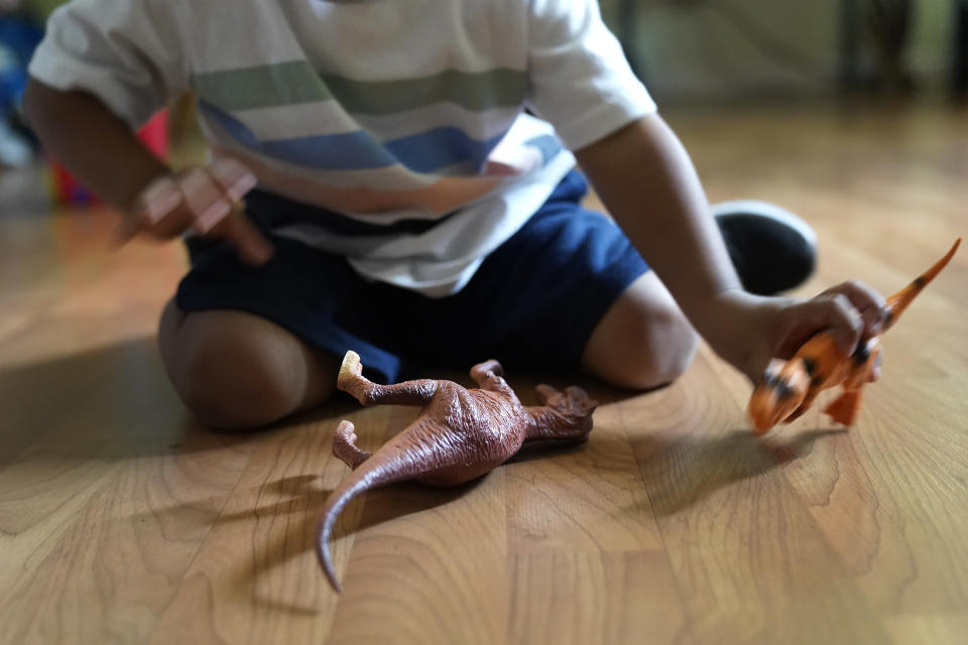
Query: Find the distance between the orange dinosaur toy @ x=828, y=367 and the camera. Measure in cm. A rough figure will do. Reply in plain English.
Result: Its depth is about 78 centimeters.
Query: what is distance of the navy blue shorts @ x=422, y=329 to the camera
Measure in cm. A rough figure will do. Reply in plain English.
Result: Somewhere near 99 centimeters.
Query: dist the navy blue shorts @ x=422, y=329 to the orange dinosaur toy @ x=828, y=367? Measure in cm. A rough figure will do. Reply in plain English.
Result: About 31 centimeters, straight-line.
